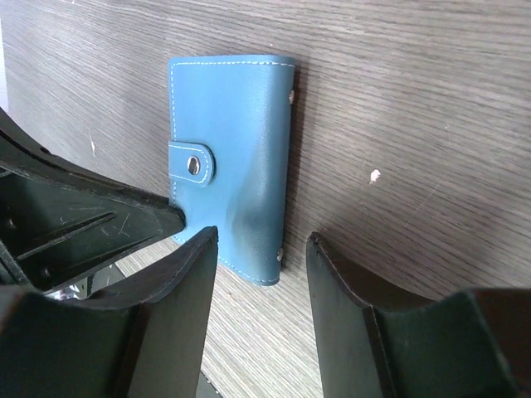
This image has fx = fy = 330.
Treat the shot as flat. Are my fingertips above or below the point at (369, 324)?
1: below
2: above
2: above
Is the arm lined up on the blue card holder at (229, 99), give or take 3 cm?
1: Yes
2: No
2: No
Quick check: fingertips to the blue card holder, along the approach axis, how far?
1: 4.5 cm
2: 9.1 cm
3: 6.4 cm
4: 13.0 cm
1: 4.5 cm
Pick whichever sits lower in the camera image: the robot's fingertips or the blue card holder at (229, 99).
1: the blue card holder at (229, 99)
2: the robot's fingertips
2: the robot's fingertips
